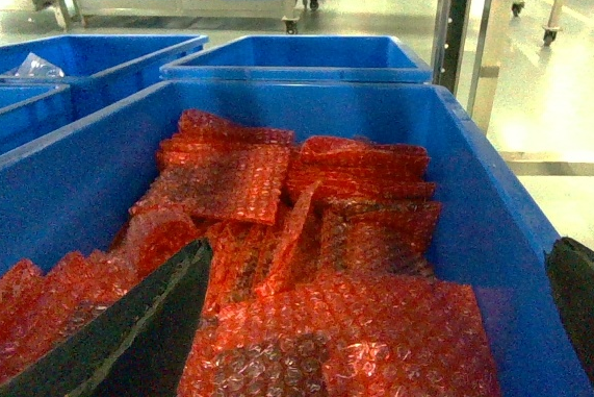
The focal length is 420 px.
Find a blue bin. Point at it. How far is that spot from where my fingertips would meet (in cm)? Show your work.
Where the fingertips would meet: at (374, 251), depth ≈ 10.1 cm
Blue bin: at (362, 58), depth ≈ 94.5 cm
Forward = object depth − fingertip depth = 94.5 − 10.1 = 84.4 cm
Right of the fingertips ≈ 4.8 cm
Down from the fingertips ≈ -24.5 cm
Distance = √(forward² + right² + down²) = √(84.4² + 4.8² + (-24.5)²) = 88.0 cm
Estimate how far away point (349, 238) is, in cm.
37.4
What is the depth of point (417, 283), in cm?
27.7
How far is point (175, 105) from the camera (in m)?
0.515
